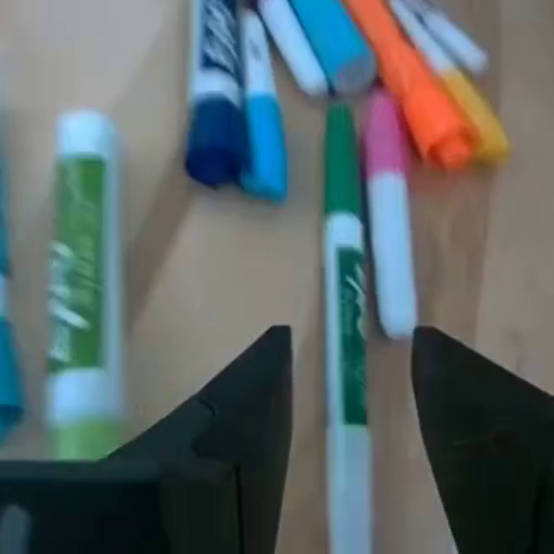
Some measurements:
Is a small leftward camera yaw a good way to centre the pink-and-white marker @ (387, 232)?
(a) yes
(b) no
(b) no
Seen from the camera, is the motion right or left when the hand shifts sideways from where the lime marker @ (80, 282) is to where the pink-and-white marker @ (387, 232) is?
(a) right
(b) left
(a) right
Rotate the picture so its right edge becomes the top. Is the green marker @ (346, 350) now below or above the lime marker @ (80, 282)?
(a) below
(b) above
(b) above
